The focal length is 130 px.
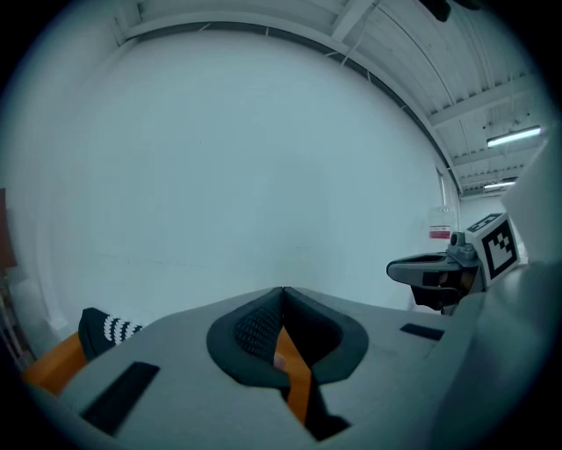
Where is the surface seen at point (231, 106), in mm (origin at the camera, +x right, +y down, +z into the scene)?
(-224, -513, 461)

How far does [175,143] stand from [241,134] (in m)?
0.267

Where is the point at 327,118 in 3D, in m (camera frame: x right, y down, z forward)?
(0.253, -0.583, 0.614)

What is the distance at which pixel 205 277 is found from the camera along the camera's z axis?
41.3 cm

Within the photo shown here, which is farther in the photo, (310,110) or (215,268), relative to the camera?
(310,110)

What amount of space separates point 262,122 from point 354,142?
541 mm

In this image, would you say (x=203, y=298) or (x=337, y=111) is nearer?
(x=203, y=298)

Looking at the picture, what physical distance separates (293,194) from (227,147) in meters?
0.321

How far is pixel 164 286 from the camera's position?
0.364 m

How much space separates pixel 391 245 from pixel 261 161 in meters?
0.919

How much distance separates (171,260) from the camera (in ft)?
1.247

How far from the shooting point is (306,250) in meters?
0.532

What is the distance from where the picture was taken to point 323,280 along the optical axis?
0.554 m

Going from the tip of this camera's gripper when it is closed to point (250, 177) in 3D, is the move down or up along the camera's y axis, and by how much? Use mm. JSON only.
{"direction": "up", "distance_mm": 223}

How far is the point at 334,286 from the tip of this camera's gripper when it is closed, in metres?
0.577

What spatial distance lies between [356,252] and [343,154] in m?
0.520

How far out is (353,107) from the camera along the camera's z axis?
706 mm

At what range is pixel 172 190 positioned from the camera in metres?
0.391

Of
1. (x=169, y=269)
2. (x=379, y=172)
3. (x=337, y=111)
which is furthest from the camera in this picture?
(x=379, y=172)

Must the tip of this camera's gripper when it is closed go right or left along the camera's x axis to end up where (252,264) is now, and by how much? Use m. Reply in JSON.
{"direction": "left", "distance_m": 0.115}

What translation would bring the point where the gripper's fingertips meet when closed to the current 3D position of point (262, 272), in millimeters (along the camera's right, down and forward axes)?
(-82, 132, 366)

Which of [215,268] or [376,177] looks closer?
[215,268]

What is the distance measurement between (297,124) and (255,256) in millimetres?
621

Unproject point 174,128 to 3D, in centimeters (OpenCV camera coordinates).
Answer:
(-44.0, -38.3, 38.8)

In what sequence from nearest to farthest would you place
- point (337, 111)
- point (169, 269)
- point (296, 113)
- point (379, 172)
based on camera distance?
1. point (169, 269)
2. point (296, 113)
3. point (337, 111)
4. point (379, 172)

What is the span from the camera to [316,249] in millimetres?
548

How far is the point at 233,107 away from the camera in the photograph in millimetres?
463
